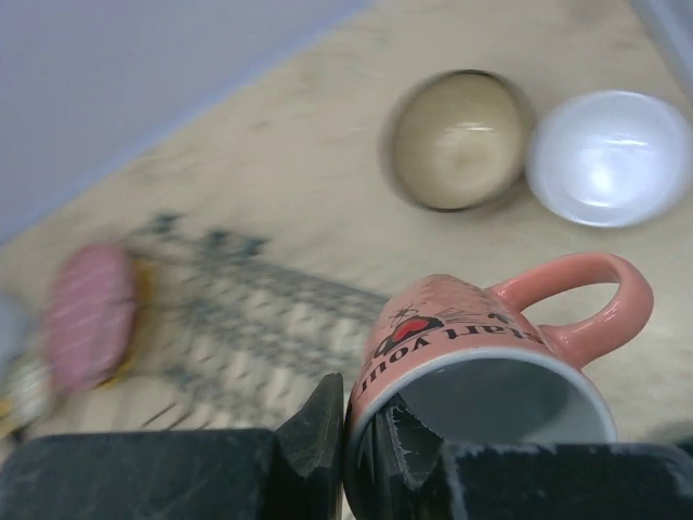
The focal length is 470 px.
What's the camera depth reading for point (301, 133)? I need it in millimeters. Roughly is fine. -> 555 millimeters
Identify whichever of point (315, 356) and point (625, 373) lies farther from the camera. -> point (315, 356)
How far does point (677, 430) lie from the point of view of this shot? I need it in millimeters. Roughly is fine. -> 344 millimeters
Range to point (286, 228)? I need it in millimeters. Roughly is fine. -> 540 millimeters
Under 300 millimeters from the camera, point (141, 333)? (yes/no) -> no
Would you say point (585, 307) sits under 700 millimeters away from the camera? (yes/no) -> yes
